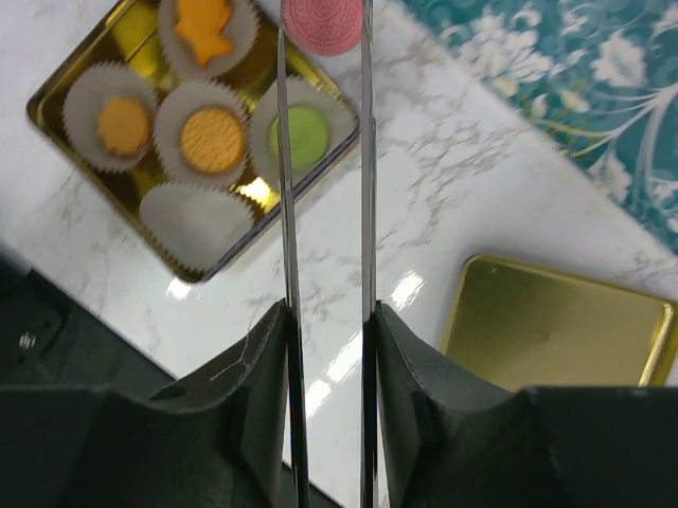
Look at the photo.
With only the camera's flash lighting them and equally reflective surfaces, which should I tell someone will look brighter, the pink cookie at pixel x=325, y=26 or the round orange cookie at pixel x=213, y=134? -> the pink cookie
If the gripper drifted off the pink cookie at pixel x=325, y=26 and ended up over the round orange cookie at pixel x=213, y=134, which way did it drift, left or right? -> left
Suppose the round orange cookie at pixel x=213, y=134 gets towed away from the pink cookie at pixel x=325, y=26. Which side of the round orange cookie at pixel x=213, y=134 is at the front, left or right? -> left
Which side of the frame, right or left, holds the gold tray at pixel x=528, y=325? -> right
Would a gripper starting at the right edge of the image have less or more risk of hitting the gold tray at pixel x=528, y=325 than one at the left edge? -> more
